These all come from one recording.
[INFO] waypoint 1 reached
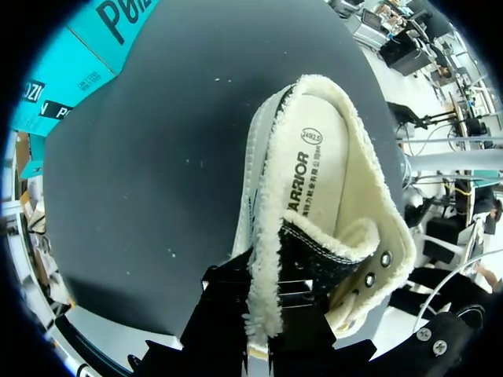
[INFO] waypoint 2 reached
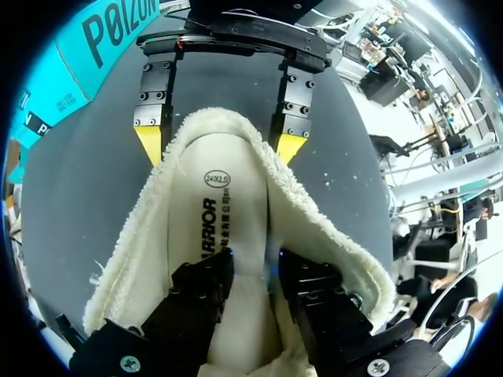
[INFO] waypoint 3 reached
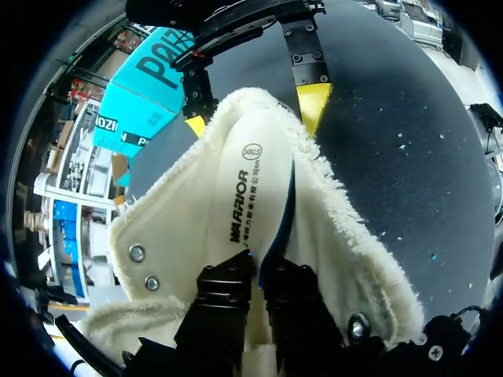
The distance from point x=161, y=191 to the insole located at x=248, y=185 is 0.055 metres.
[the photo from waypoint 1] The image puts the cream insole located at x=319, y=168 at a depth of 0.117 metres.
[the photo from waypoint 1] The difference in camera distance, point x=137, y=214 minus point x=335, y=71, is -0.022 metres.
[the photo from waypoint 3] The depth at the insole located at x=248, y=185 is 0.109 metres.
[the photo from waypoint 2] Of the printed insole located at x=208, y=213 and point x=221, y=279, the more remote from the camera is the printed insole located at x=208, y=213.
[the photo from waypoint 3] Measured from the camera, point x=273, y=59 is 0.159 metres away.
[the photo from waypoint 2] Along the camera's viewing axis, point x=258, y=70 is 0.170 metres out.
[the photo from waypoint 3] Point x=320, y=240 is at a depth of 0.079 metres.
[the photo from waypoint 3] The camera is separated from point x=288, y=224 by 0.098 metres.
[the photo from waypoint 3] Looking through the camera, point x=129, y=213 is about 0.063 metres away.
